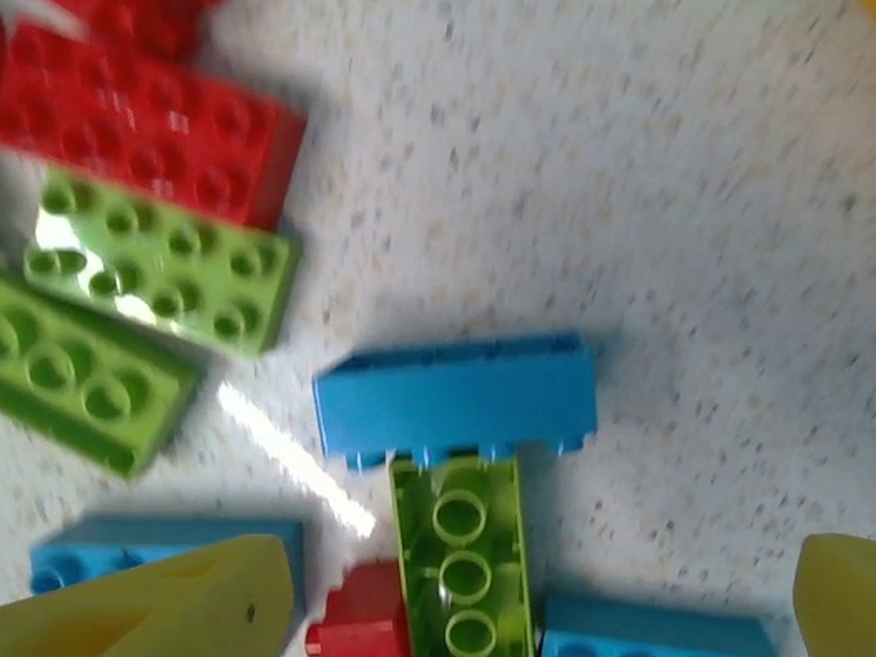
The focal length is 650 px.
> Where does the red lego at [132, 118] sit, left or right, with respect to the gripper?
Left.
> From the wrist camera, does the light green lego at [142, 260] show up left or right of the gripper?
Left.
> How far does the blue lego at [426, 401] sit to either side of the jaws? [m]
Left 0.025 m.
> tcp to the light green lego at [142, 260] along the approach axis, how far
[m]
Approx. 0.086 m.
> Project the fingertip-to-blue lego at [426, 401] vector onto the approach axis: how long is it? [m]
Approx. 0.056 m.
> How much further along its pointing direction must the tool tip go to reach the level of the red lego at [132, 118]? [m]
Approx. 0.087 m.
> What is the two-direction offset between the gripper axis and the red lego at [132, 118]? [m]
Left 0.095 m / up 0.049 m.
